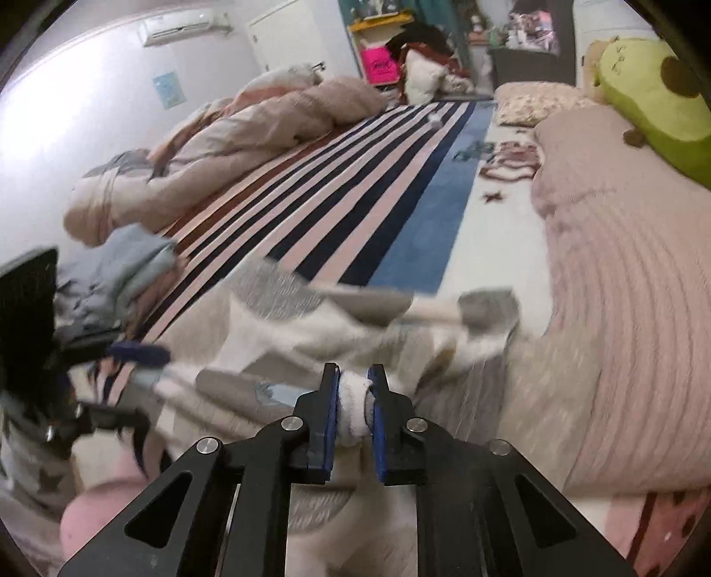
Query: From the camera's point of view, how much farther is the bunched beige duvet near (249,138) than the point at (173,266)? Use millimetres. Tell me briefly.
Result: 313 millimetres, approximately.
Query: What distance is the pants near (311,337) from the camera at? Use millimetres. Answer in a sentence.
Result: The depth is 170 millimetres.
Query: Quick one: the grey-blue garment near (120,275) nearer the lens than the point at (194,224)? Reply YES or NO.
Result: YES
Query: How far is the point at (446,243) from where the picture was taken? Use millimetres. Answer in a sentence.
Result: I'd say 268 millimetres.
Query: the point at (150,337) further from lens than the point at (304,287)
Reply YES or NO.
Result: YES
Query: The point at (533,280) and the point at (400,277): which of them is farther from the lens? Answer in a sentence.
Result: The point at (400,277), it's more distant.
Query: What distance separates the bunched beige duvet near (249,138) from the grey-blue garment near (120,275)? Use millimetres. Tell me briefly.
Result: approx 615 millimetres
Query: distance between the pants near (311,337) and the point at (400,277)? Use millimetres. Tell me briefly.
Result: Just about 119 millimetres.
